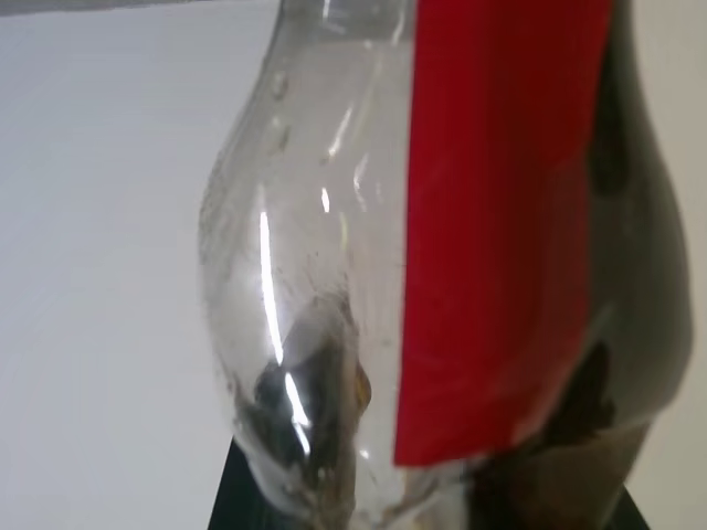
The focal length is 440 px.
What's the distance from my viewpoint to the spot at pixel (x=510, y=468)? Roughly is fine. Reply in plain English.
74 mm from the camera.
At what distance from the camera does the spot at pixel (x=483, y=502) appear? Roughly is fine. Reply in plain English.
It's about 51 mm away.
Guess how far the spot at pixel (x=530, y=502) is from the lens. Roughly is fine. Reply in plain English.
The camera is 51 mm from the spot at pixel (x=530, y=502).
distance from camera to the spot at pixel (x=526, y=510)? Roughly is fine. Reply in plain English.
Looks like 49 mm.
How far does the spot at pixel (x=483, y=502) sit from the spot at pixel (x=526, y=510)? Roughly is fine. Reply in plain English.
The distance is about 5 mm.
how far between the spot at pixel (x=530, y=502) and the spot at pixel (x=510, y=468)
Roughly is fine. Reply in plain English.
They're about 24 mm apart.
